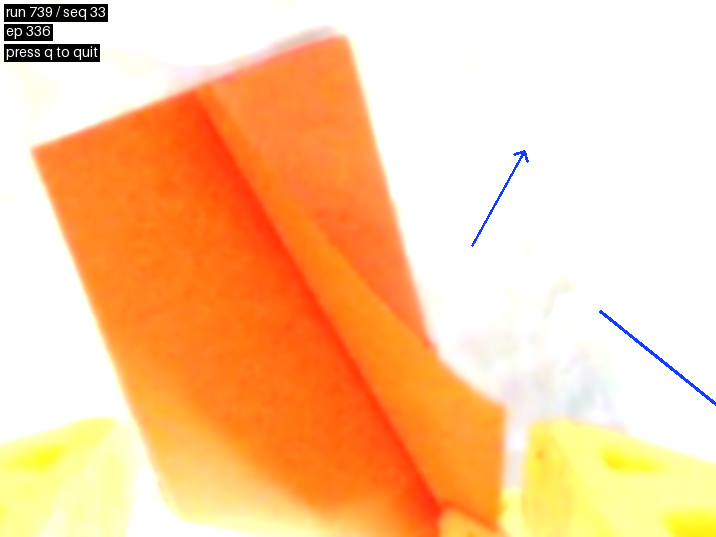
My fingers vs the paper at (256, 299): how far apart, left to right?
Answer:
Left: 20 millimeters.
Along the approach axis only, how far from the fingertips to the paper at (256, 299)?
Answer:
108 millimeters.
